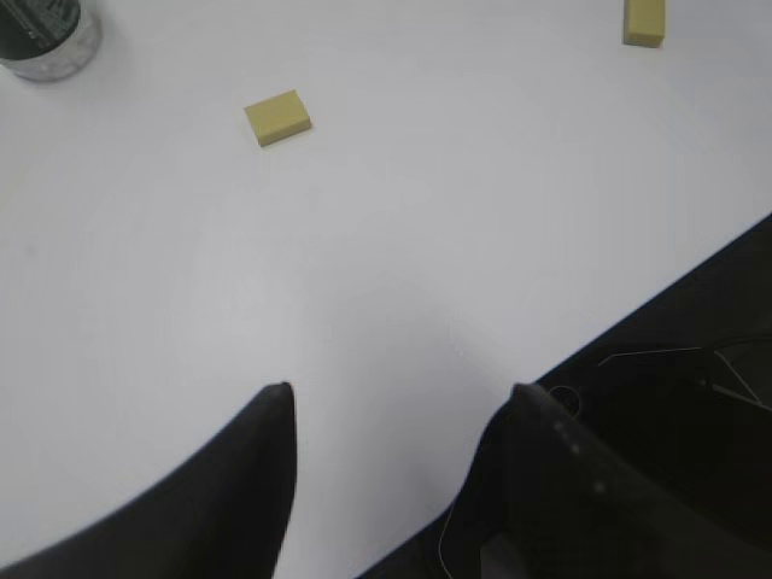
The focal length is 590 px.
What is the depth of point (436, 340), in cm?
30.9
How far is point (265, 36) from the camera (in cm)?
36.2
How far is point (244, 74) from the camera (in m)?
0.355
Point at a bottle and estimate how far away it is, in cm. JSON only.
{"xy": [50, 36], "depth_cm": 32.3}
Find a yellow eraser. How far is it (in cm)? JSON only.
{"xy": [278, 117], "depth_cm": 33.6}
